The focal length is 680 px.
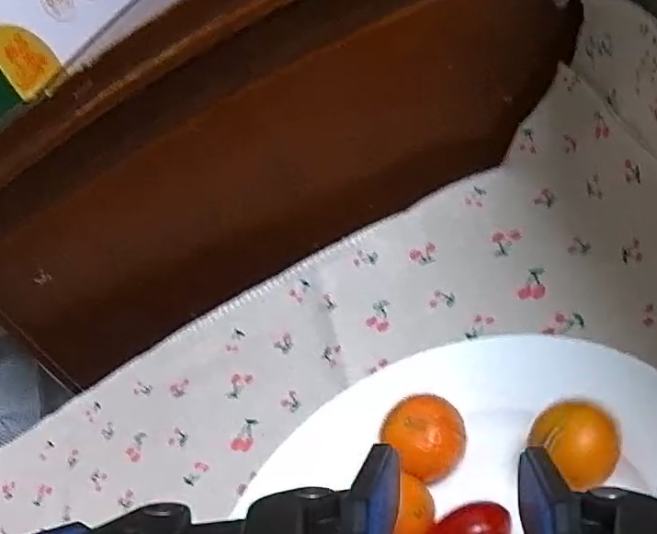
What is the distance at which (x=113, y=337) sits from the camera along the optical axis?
47.4 centimetres

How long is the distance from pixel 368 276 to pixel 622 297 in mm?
137

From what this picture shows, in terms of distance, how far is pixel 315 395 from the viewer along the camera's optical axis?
0.320 metres

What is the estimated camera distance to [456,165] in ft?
1.253

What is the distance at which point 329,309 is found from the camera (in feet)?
1.161

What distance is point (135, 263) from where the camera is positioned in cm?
43.3

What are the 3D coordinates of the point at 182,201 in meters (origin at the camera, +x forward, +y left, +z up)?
(0.402, 0.088, 0.039)

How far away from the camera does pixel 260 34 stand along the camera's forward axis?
33.5 cm

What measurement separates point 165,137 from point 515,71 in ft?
0.636

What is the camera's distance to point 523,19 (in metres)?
0.324

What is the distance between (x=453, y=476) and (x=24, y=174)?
305 millimetres

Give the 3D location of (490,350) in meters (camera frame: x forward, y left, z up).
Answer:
(0.264, -0.063, -0.033)

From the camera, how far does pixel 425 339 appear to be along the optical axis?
1.013 ft

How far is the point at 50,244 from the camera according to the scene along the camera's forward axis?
0.423 metres

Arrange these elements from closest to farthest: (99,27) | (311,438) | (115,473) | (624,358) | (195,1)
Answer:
(624,358), (311,438), (195,1), (115,473), (99,27)

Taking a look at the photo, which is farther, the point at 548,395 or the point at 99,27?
the point at 99,27

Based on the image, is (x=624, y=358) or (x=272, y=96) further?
(x=272, y=96)

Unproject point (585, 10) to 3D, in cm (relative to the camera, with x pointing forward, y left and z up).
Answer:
(29.8, -12.0, 12.6)

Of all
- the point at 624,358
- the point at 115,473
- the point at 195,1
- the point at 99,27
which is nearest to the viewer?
the point at 624,358

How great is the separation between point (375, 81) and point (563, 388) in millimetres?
193

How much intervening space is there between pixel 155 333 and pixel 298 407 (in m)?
0.184

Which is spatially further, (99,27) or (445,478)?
(99,27)

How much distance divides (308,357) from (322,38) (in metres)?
0.161
